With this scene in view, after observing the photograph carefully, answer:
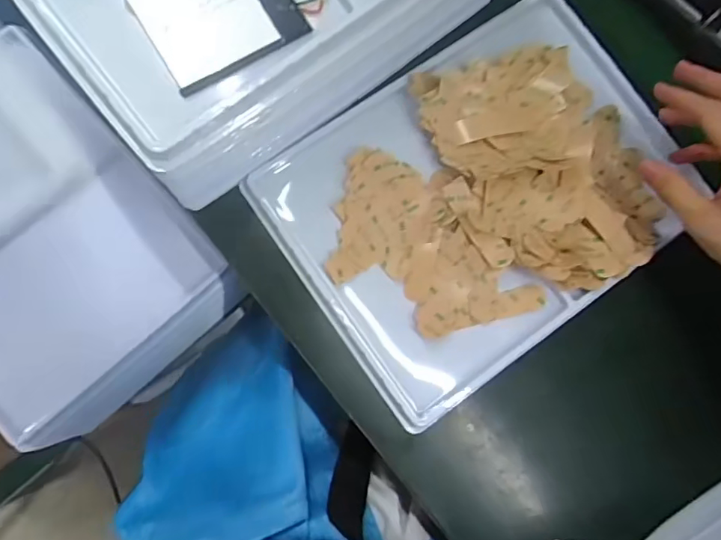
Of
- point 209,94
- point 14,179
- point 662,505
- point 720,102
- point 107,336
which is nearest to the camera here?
point 209,94

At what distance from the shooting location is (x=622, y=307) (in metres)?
0.533

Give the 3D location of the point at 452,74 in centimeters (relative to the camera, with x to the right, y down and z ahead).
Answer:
(7.6, -16.1, 43.4)

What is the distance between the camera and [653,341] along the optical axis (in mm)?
509

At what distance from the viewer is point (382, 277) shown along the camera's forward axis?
42.1cm

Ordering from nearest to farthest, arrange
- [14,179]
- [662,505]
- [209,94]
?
1. [209,94]
2. [14,179]
3. [662,505]

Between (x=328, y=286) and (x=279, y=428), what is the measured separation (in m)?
0.155

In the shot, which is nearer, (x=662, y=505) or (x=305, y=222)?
(x=305, y=222)

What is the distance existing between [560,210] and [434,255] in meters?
0.106

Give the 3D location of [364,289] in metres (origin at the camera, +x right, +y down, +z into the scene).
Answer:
(0.003, 0.015, 0.415)

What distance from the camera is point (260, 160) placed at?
41.0 centimetres

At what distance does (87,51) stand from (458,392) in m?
0.348

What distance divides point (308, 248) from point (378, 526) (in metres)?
0.238

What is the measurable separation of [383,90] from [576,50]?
0.590ft

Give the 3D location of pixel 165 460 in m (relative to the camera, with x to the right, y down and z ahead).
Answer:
(-0.187, 0.183, 0.504)

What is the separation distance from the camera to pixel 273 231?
0.421 meters

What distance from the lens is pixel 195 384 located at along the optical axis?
0.582m

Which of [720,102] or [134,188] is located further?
[134,188]

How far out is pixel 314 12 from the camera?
1.107ft

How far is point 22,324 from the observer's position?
635 millimetres

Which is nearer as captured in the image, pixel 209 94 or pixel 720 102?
pixel 209 94

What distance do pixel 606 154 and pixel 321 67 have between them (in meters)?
0.260

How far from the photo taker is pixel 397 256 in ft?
1.402
